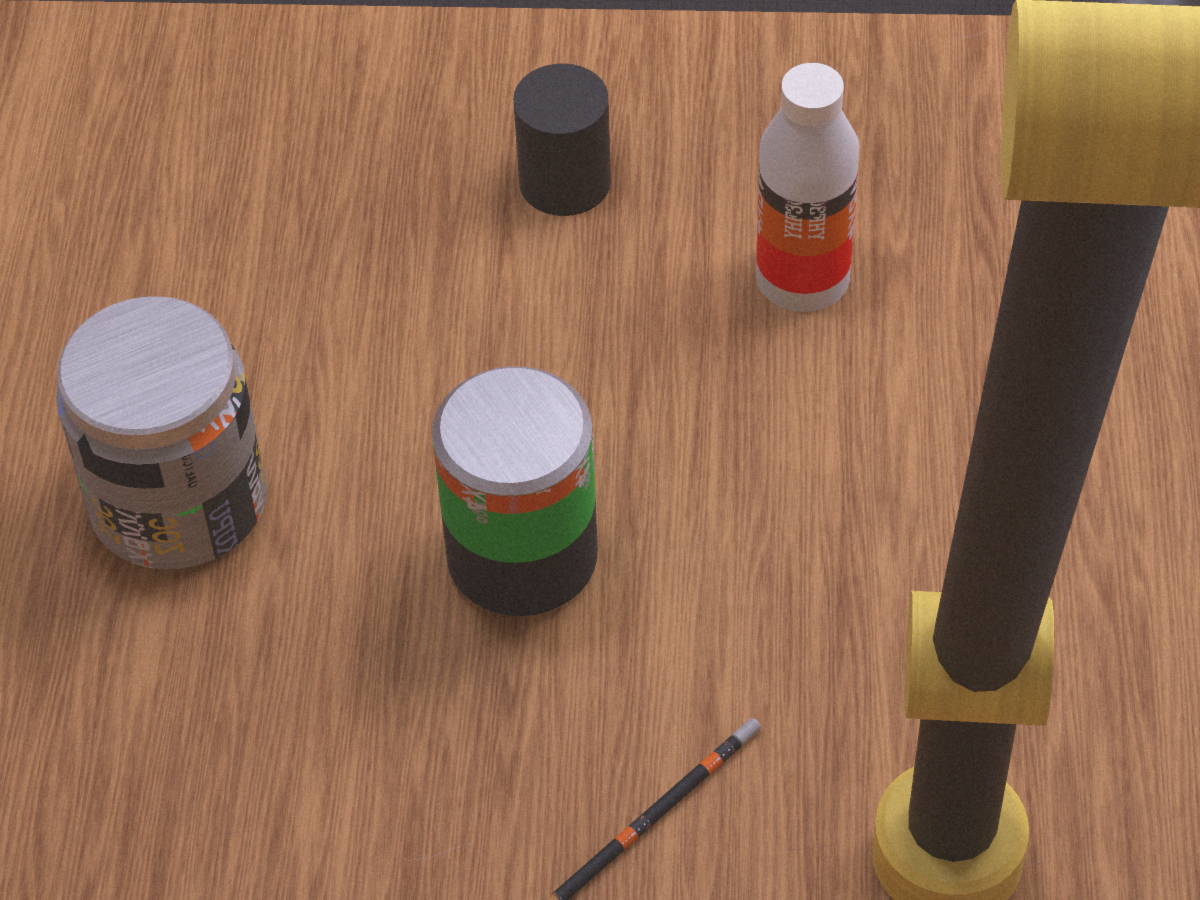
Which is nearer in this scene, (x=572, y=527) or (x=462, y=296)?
(x=572, y=527)

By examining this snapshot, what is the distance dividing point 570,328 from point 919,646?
0.404 m

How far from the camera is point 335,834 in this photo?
1332mm

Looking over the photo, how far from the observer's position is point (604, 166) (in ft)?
5.043

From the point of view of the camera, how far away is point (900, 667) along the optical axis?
137.8 cm

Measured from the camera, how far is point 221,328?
4.478ft

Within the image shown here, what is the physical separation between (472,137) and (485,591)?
12.30 inches

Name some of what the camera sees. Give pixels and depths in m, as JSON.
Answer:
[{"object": "bottle", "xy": [807, 193], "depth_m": 1.432}, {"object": "cylinder", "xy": [562, 139], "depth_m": 1.501}]

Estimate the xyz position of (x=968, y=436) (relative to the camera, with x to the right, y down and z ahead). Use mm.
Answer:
(186, -7, 1457)

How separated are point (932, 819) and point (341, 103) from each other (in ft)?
1.875

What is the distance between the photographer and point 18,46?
163.4 cm

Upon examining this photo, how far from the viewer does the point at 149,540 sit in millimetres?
1395

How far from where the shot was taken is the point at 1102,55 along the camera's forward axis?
2.385 feet

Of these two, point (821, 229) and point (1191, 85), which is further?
point (821, 229)

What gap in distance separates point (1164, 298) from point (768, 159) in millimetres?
233

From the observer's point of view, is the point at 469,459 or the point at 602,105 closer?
the point at 469,459

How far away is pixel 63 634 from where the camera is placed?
1400 millimetres

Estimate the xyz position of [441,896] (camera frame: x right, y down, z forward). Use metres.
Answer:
(-0.072, 0.203, 1.312)
